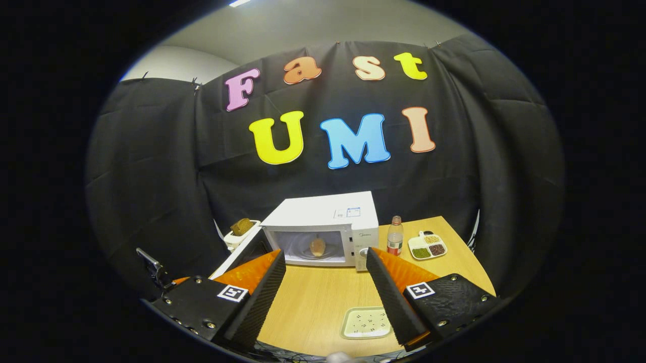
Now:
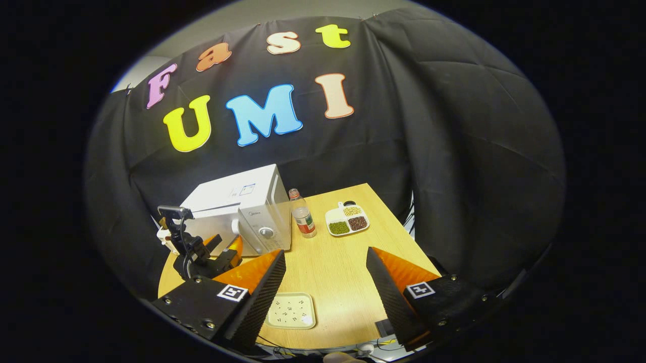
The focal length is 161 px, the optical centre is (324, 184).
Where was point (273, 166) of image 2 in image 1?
[369, 193]
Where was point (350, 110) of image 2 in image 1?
[432, 145]
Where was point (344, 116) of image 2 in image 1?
[427, 151]
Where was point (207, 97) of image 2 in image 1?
[300, 113]
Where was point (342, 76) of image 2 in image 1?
[425, 111]
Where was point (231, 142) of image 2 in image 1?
[321, 163]
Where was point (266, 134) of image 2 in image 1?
[357, 160]
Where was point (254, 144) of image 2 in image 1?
[343, 168]
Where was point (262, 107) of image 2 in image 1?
[355, 133]
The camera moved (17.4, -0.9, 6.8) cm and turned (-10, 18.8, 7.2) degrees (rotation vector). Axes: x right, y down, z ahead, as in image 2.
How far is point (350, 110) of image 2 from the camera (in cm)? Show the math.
In image 1: (432, 145)
Lens distortion: too large to triangulate
Depth ≈ 77.2 cm
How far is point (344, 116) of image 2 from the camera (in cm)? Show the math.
In image 1: (427, 151)
Lens distortion: too large to triangulate
Depth ≈ 78.3 cm
